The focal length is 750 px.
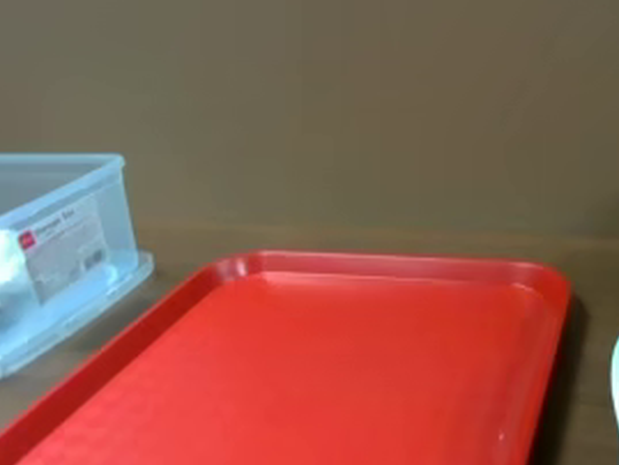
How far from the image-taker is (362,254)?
604mm

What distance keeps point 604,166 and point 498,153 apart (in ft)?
0.29

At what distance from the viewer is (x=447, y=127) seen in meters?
0.62

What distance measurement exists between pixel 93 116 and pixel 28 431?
403mm

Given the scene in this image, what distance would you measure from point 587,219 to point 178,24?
405 millimetres

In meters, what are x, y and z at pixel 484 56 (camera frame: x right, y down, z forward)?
(0.141, -0.141, 0.588)

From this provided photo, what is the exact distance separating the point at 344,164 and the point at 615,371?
0.46m

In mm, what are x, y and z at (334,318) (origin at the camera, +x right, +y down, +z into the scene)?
(20, 63, 546)

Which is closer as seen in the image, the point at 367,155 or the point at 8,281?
the point at 8,281

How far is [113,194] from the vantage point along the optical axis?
641 mm

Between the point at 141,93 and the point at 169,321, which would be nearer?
the point at 169,321

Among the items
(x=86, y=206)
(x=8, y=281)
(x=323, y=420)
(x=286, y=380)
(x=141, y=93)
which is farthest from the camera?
(x=141, y=93)

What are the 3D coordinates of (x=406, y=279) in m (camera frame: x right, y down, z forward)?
(0.078, 0.037, 0.584)

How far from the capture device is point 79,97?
79.3cm

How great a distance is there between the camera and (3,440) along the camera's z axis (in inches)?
18.03

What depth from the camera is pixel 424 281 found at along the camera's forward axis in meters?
0.57

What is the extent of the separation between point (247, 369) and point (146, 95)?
0.35 metres

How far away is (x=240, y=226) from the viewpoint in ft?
2.48

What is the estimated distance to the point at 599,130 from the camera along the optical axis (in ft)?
1.86

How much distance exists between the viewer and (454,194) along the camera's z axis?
0.65 metres

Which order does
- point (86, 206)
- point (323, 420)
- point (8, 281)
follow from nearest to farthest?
point (323, 420), point (8, 281), point (86, 206)

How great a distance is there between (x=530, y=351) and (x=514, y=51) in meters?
0.25

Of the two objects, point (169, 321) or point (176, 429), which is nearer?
point (176, 429)
